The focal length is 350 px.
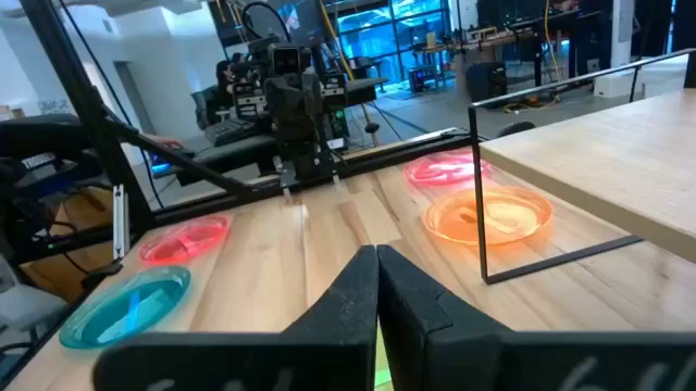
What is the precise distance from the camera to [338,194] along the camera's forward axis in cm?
67.5

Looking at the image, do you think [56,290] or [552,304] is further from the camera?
[56,290]

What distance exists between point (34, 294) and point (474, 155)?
3.605ft

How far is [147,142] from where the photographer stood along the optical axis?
675 millimetres

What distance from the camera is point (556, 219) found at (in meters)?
0.430

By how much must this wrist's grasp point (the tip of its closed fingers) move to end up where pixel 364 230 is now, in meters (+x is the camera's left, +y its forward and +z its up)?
(-0.018, 0.409, -0.029)

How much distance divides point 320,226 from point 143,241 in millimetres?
376

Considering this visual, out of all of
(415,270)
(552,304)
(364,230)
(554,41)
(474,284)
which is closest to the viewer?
(415,270)

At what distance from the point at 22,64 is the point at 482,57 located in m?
5.214

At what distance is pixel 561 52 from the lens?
423.3 cm

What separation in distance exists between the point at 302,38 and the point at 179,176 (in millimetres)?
574

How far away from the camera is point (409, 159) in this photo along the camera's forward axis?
76.5 centimetres

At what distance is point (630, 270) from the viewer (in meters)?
0.324

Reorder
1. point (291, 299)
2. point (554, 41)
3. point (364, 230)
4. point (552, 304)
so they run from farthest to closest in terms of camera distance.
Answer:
point (554, 41) → point (364, 230) → point (291, 299) → point (552, 304)

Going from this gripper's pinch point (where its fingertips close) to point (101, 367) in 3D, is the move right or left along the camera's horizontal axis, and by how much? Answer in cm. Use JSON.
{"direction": "left", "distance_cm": 3.5}

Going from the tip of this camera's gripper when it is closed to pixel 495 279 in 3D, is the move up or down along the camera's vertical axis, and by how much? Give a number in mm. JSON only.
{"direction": "down", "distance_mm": 63}

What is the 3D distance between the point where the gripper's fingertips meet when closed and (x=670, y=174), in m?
0.178

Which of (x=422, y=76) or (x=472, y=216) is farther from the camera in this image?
(x=422, y=76)

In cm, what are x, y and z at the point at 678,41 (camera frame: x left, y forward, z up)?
(-385.0, 405.2, 181.2)

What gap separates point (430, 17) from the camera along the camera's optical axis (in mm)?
4528

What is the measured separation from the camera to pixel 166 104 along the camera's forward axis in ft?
14.767

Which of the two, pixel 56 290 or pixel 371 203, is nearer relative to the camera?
pixel 371 203

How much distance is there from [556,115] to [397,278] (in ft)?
13.855

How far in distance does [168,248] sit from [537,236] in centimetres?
57.7

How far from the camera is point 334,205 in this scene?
2.079 feet

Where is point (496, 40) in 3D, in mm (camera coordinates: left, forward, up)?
(-1878, 4343, 1957)

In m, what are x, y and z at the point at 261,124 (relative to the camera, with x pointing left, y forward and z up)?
(0.262, 1.105, 0.232)
